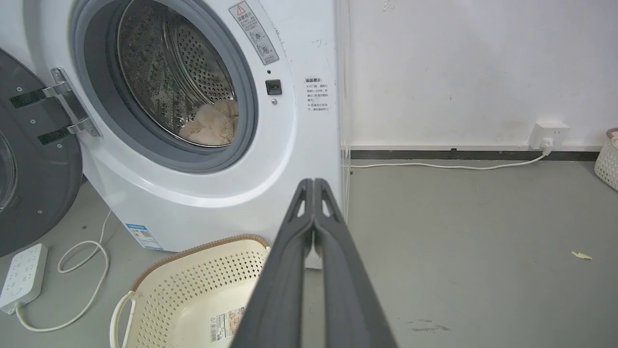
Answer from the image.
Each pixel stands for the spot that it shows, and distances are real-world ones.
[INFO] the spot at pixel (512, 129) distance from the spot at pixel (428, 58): 408 millimetres.
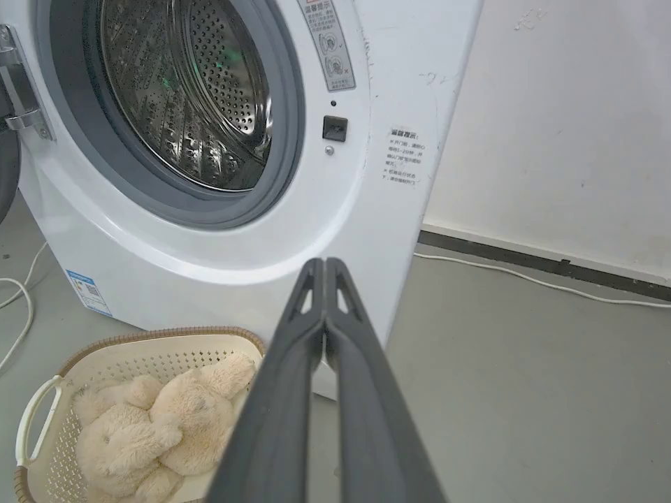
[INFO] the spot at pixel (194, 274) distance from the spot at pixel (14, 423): 422 millimetres.
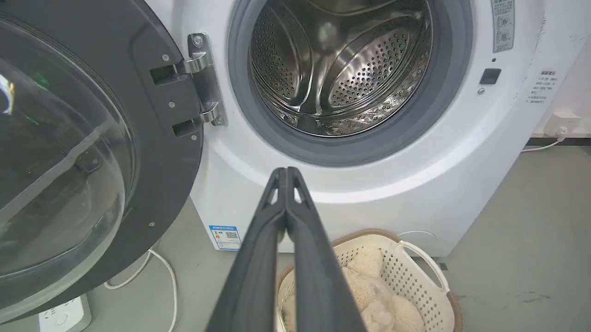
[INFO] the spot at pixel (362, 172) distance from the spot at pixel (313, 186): 101 millimetres.
